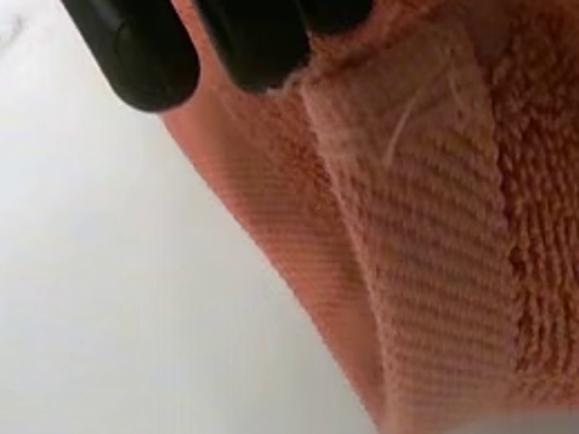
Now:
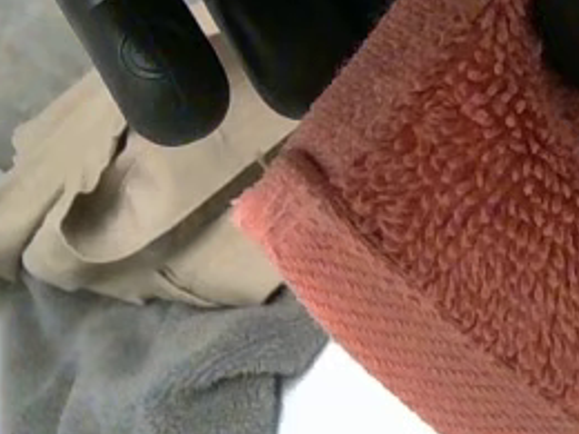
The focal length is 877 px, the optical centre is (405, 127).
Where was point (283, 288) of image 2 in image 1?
out of view
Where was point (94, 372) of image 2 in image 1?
out of view
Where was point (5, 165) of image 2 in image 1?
out of view
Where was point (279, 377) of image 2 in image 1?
out of view
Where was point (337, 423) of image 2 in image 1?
out of view
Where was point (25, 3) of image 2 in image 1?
out of view
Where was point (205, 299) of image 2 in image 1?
out of view
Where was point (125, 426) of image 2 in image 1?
out of view
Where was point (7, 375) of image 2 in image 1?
out of view
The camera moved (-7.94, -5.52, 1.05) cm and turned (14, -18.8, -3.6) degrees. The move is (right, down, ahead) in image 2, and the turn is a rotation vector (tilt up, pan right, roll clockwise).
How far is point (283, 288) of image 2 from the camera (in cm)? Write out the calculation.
Same point in image 1: out of view, so can't triangulate
Depth by eye ~ 39.1 cm
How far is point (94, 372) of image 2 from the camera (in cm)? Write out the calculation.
Same point in image 1: out of view, so can't triangulate
Depth by eye ~ 44.7 cm
